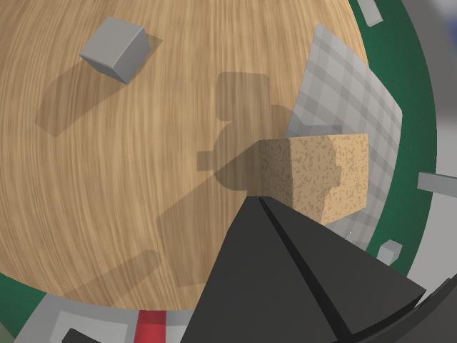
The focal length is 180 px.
Quick check: fingertips to the coin, along the approach axis, how far? About 79 millimetres.
You're looking through the wrist camera. How would you move to aim straight at the box at <317, 174>? 48 millimetres to the right / 21 millimetres up.
Is the pointing axis of your fingers within 50 millimetres of pixel <216, 190>? Yes or no? Yes.
Along the gripper's pointing direction, would pixel <143, 79> lie beyond a 50 millimetres advance? Yes or no? No.
